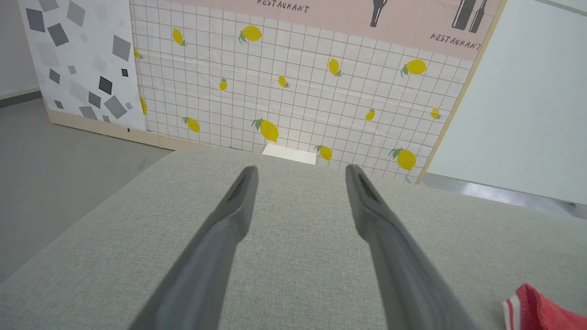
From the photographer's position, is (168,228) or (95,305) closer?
(95,305)

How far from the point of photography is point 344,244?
28.0 centimetres

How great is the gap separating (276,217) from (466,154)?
1.190 metres

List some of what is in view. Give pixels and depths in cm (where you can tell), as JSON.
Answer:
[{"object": "garment", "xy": [537, 312]}, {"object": "lemon-patterned wall panel", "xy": [298, 91], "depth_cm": 87.8}]

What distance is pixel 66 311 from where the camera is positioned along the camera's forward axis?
0.585 ft

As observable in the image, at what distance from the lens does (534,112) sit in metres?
0.961

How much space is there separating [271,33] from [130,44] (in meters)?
0.574

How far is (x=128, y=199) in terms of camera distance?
12.25 inches

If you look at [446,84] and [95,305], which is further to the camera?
[446,84]

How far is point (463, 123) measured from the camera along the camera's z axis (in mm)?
1025

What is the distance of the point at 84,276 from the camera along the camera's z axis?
0.207 meters

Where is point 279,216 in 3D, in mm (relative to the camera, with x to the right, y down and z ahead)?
(-18, 82, 309)

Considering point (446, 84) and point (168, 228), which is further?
point (446, 84)

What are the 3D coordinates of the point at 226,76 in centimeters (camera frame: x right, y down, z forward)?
(-26.0, -32.0, 88.5)

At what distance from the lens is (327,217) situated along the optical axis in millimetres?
320

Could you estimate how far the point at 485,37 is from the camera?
2.357 ft

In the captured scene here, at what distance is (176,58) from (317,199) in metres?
0.850

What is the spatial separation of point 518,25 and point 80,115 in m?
1.966
